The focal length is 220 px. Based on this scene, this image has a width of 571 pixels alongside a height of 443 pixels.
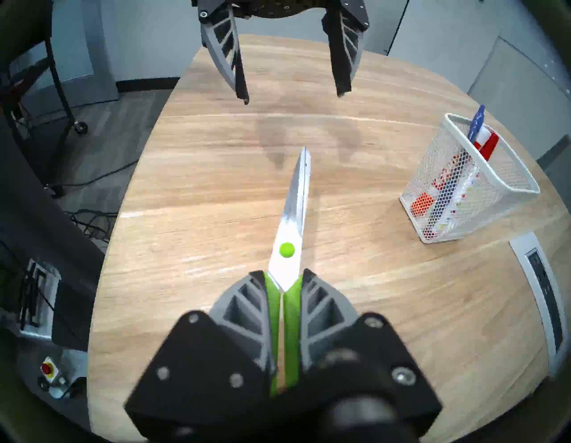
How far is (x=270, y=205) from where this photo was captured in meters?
0.225

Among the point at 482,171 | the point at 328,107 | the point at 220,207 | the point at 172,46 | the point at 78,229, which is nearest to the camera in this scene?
the point at 482,171

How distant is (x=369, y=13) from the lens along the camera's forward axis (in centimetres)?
147.4

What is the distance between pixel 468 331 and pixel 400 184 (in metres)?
0.189

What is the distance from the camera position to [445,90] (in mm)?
624

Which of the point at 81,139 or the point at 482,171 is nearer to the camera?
the point at 482,171

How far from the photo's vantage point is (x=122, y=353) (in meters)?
0.129

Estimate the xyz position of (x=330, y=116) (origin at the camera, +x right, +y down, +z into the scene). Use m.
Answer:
(0.079, -0.165, 0.351)

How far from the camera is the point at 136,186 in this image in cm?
21.2

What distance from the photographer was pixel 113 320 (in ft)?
0.460

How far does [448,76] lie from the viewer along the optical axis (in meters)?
1.778

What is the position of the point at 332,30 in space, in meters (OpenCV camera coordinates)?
(0.045, -0.166, 0.172)

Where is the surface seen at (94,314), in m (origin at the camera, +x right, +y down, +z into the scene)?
(-0.144, 0.076, 0.139)

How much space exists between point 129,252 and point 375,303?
8.53 inches

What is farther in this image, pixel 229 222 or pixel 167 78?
pixel 167 78

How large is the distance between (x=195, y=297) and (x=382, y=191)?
0.238m

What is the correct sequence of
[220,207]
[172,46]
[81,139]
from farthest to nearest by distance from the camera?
[172,46] → [81,139] → [220,207]

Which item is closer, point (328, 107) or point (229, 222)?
point (229, 222)

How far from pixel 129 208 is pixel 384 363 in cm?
23.2

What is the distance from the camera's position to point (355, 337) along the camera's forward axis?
6.3 centimetres

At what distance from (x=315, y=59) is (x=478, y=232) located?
533 millimetres

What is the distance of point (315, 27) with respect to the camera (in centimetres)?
153.9

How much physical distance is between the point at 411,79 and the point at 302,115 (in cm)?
51.7
